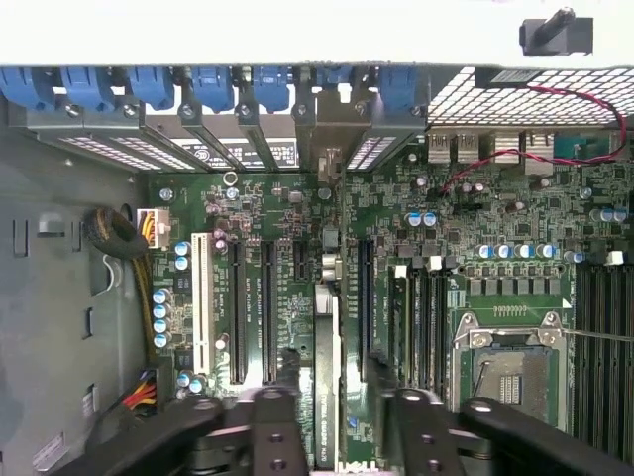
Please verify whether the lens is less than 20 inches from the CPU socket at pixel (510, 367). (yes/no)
Yes.

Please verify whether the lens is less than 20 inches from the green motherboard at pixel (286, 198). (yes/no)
Yes.

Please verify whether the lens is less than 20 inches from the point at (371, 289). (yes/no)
Yes.

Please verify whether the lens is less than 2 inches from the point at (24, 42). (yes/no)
No.

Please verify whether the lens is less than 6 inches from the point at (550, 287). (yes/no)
No.

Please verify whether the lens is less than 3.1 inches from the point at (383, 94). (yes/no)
No.

